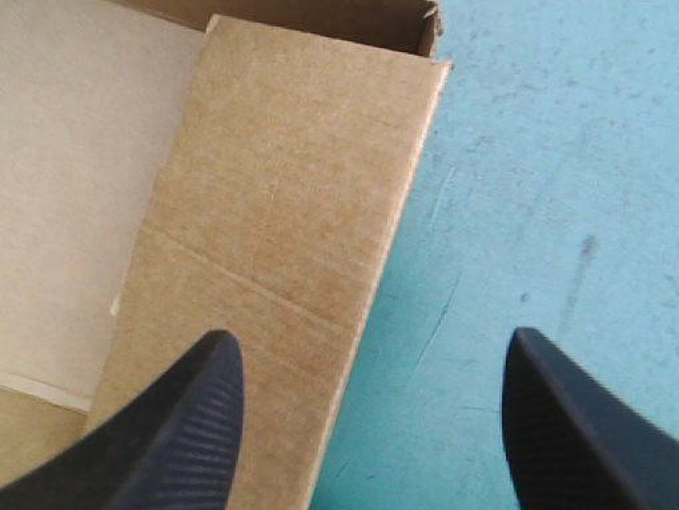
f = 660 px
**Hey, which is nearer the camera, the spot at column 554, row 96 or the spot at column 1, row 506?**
Between the spot at column 554, row 96 and the spot at column 1, row 506, the one closer to the camera is the spot at column 1, row 506.

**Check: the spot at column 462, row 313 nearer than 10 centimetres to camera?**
nope

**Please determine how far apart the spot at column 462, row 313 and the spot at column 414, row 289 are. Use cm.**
The real-world distance between the spot at column 462, row 313 and the spot at column 414, row 289 is approximately 2.5 centimetres.

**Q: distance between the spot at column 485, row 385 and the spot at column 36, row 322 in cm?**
Going straight from the spot at column 485, row 385 to the spot at column 36, row 322 covers 20.3 centimetres.

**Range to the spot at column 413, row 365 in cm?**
The spot at column 413, row 365 has a depth from the camera of 30.6 centimetres.

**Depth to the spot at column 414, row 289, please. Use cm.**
From the lens, the spot at column 414, row 289 is about 30.4 centimetres away.

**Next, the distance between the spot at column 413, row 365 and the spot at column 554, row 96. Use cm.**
Measured point to point, the spot at column 413, row 365 and the spot at column 554, row 96 are 14.0 centimetres apart.

